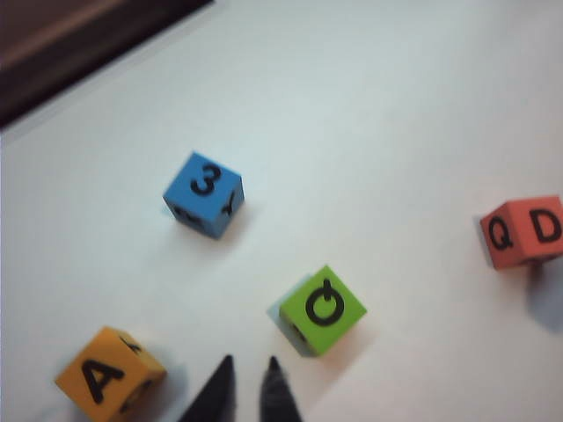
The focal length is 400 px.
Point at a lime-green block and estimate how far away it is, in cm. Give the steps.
Pixel: (323, 309)
Edges: (298, 332), (346, 288)
Size in pixels = √((346 - 298)² + (332 - 288)²) = 65 px
Actual size ≈ 5.3 cm
Depth = focal length × actual size / size in pixels = 400 × 5.3 / 65 = 32.6 cm
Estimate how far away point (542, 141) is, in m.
0.441
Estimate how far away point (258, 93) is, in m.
0.445
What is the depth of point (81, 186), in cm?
39.8
